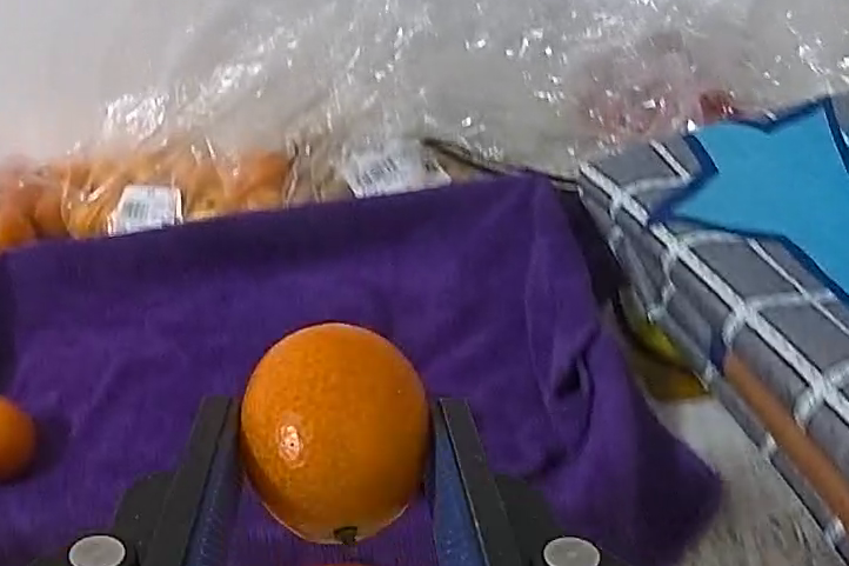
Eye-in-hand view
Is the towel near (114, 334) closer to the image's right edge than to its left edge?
No
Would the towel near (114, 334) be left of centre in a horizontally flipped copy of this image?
No
